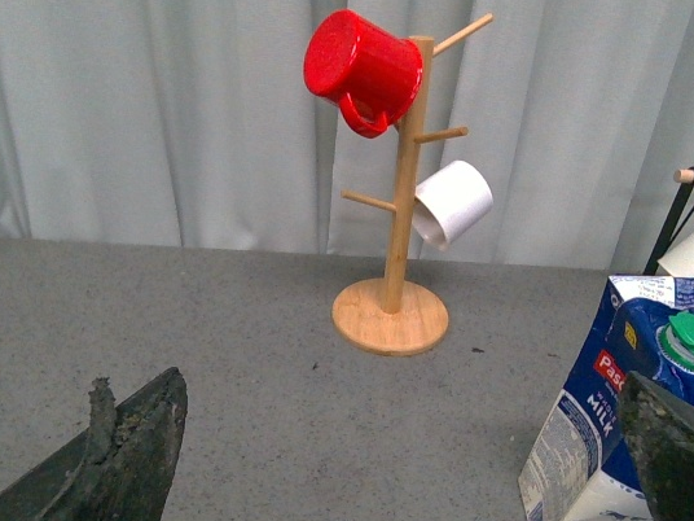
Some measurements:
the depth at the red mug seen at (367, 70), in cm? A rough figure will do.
37 cm
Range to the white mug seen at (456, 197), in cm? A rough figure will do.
50 cm
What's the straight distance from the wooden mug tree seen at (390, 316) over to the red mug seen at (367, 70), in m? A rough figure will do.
0.27 m
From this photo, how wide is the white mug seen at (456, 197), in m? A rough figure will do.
0.09 m
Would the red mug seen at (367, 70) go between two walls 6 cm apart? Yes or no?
no
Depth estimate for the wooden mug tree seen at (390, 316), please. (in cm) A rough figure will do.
56 cm
